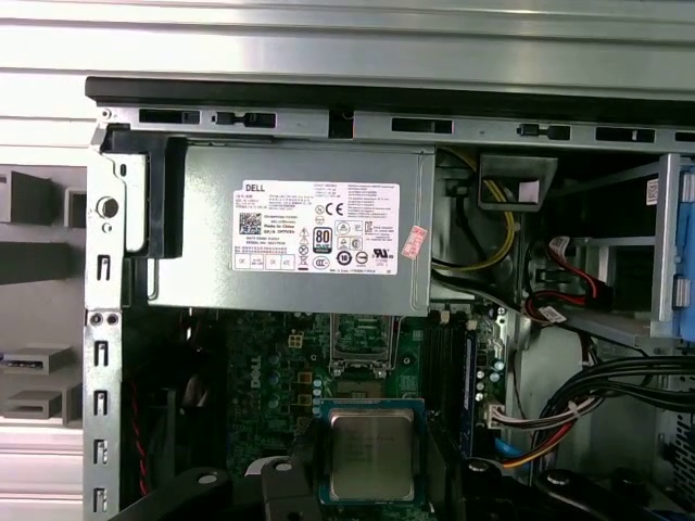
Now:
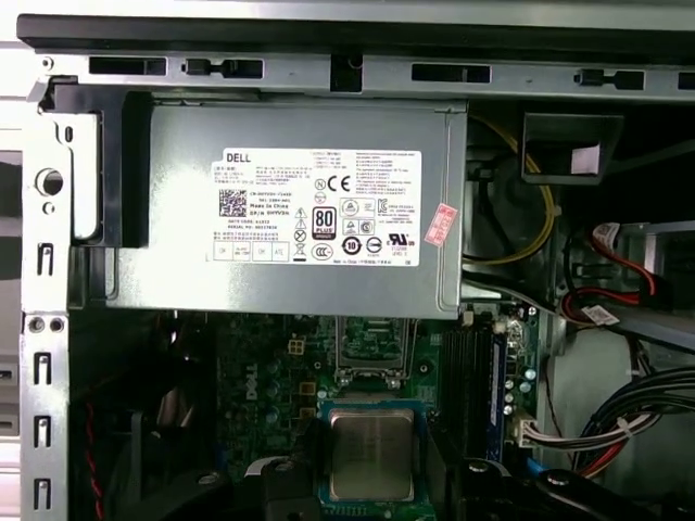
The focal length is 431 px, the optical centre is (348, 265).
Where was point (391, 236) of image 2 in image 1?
[375, 250]
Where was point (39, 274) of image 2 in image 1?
[99, 279]
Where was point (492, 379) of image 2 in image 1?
[465, 370]
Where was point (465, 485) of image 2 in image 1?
on the gripper
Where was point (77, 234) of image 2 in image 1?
[129, 248]
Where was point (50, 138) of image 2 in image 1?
[108, 173]
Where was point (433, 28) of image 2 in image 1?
[408, 92]
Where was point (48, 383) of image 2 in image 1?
[105, 365]
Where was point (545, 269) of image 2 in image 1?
[513, 274]
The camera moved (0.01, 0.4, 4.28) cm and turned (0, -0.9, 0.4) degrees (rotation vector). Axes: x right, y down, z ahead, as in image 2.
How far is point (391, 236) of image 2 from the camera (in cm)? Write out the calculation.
In image 1: (375, 250)
Lens distortion: small
With the camera's turn undone = (375, 250) rotated by (0, 0.9, -0.4) degrees = (382, 250)
Shift in y = 250 - 236 = 14 px
Pixels from centre = 250 - 265 = -15 px
Depth = (focal length × move down - pixels from centre × move ahead) / shift = (431 × 0.4 - (-15) × 4.28) / 14 = (172.4 - (-64.2)) / 14 = 236.6 / 14 = 16.9 cm
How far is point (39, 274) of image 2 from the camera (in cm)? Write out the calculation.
In image 1: (99, 279)
Lens distortion: small
With the camera's turn undone = (99, 279) rotated by (0, 0.9, -0.4) degrees = (108, 281)
Shift in x = 108 - 39 = 69 px
Pixels from centre = 108 - 348 = -240 px
Depth = (focal length × move right - pixels from centre × move ahead) / shift = (431 × 0.01 - (-240) × 4.28) / 69 = (4.31 - (-1027.2)) / 69 = 1031.51 / 69 = 14.9 cm
